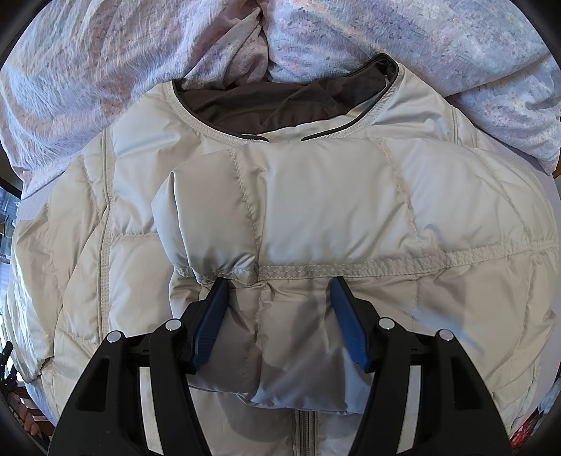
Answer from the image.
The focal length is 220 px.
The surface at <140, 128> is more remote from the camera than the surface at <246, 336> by 41 mm.
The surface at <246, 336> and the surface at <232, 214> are 55 mm apart.
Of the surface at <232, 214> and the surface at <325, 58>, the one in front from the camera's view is the surface at <232, 214>.
